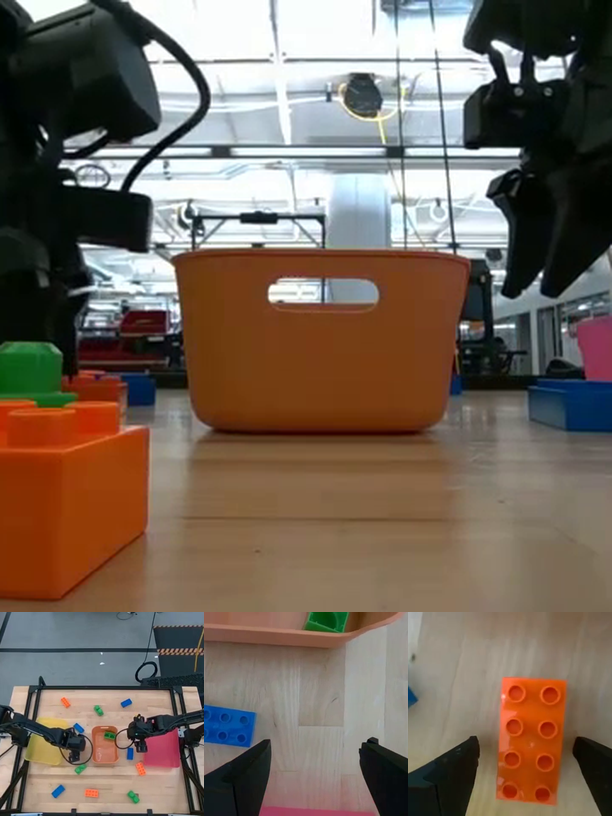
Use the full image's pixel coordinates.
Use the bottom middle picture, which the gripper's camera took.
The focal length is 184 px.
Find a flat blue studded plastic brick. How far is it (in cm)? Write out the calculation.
Pixel: (215, 724)
Endpoints: (213, 743), (218, 706)
Size in the image = sqrt((218 - 213)^2 + (743 - 706)^2) = 37 px
True size ≈ 3.1 cm
Depth = focal length * true size / size in the image = 184 * 3.1 / 37 = 15.4 cm
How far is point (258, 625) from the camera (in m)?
0.18
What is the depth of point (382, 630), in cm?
19.8
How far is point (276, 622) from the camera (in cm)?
18.1
